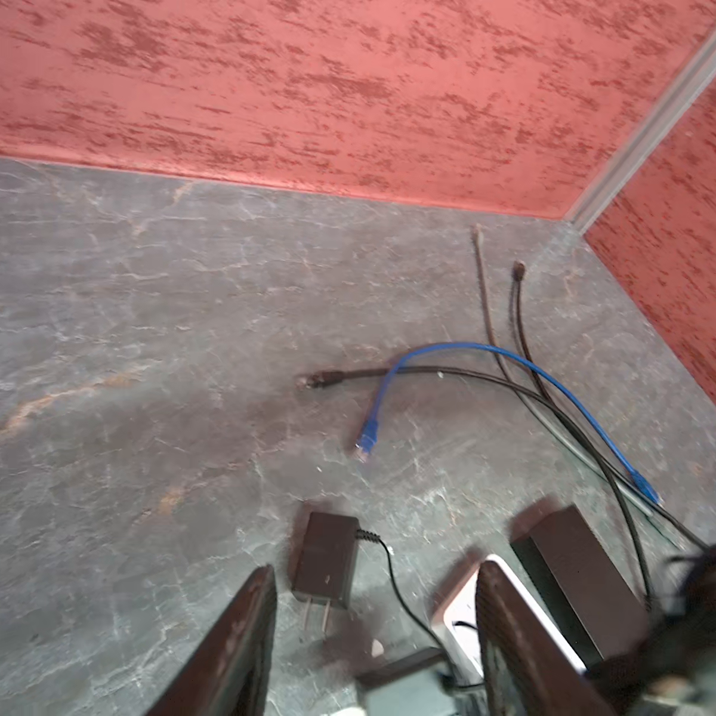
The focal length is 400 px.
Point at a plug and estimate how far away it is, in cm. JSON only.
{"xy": [326, 565], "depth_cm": 26.9}
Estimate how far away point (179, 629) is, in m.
0.24
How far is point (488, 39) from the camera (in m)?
0.49
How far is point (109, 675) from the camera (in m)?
0.22
